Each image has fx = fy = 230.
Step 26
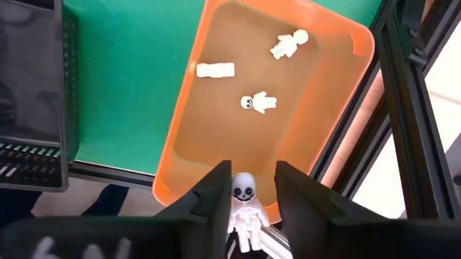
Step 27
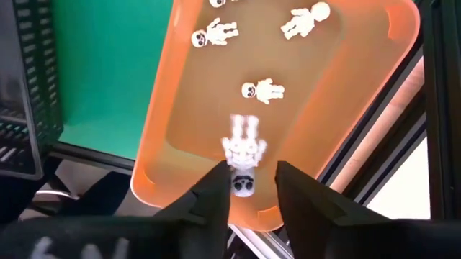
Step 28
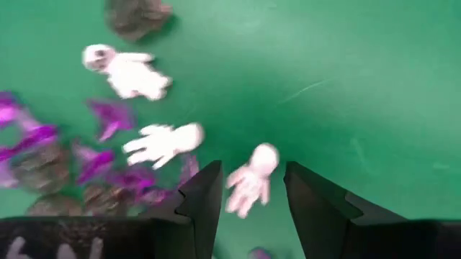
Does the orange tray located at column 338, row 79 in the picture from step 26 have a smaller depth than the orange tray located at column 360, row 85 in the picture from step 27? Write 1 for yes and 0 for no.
0
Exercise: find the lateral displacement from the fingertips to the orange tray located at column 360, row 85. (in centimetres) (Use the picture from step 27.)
Right by 8 cm.
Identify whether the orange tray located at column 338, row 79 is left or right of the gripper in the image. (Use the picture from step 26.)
Right.
